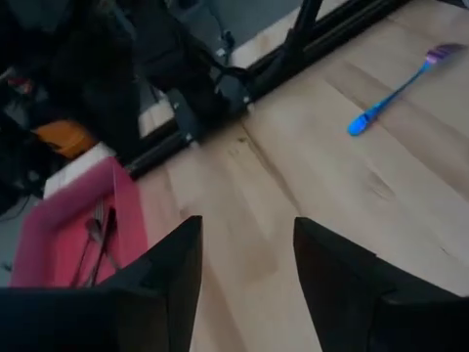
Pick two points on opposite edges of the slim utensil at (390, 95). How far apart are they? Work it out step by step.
Actual size ≈ 17.0 cm
Edges: (348, 130), (454, 43)
Apparent size = √((454 − 348)² + (130 − 43)²) = 137 px
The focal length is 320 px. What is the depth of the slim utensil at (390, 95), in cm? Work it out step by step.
Depth = focal length × actual size / apparent size = 320 × 17.0 / 137 = 39.7 cm
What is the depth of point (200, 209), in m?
0.426
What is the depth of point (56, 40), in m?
0.199
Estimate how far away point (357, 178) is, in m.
0.345
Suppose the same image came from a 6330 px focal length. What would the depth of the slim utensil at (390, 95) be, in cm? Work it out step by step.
Depth = focal length × actual size / apparent size = 6330 × 17.0 / 137 = 785.5 cm
